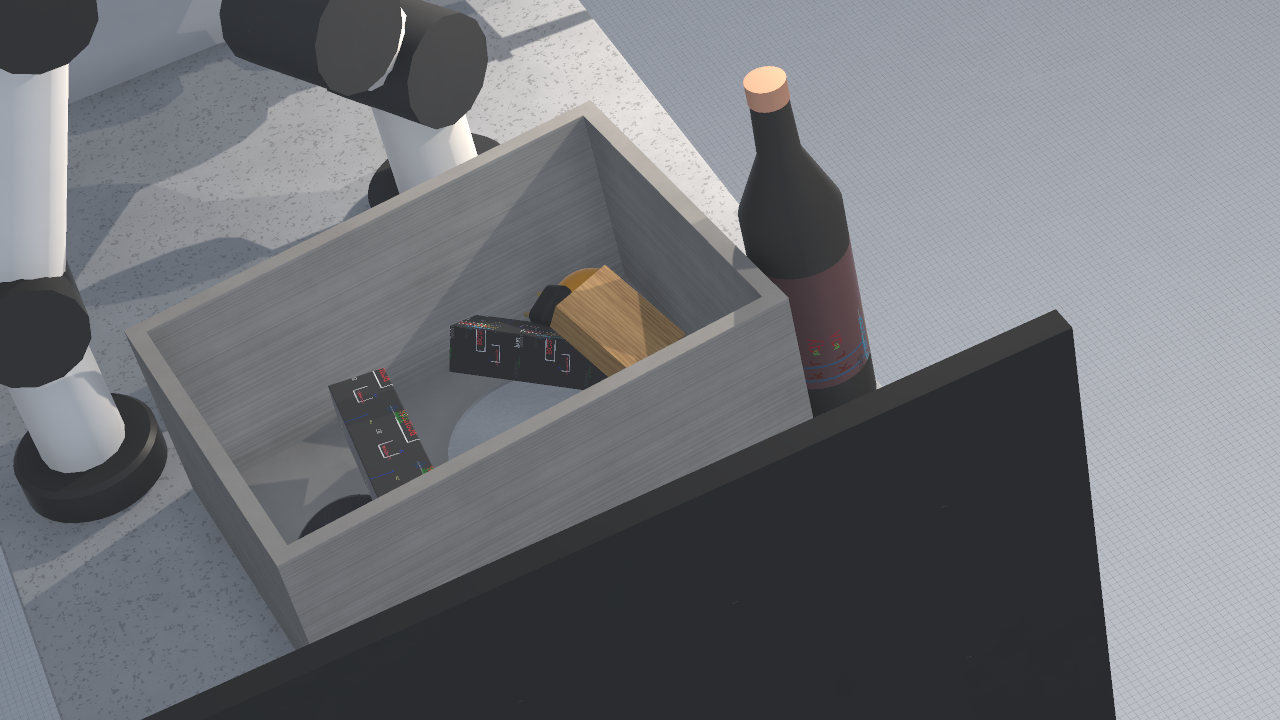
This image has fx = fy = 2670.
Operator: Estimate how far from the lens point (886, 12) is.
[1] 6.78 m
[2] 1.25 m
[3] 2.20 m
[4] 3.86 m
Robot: 4
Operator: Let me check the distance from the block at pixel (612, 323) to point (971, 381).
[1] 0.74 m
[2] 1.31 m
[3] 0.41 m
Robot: 3
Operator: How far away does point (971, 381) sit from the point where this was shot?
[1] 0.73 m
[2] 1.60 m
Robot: 2
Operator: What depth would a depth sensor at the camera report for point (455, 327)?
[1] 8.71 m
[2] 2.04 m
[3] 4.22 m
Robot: 2
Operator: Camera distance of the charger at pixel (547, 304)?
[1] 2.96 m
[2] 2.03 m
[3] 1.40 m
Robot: 2
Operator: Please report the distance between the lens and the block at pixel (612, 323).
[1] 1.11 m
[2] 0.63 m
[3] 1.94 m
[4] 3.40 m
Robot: 3
